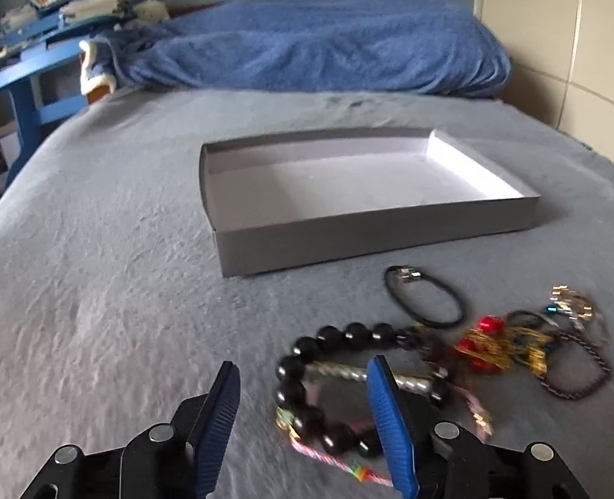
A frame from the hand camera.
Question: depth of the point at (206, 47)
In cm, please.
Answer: ~85.7 cm

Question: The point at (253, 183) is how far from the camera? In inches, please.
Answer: ~13.0 in

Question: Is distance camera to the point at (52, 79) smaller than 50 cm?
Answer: nope

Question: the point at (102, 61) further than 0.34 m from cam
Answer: yep

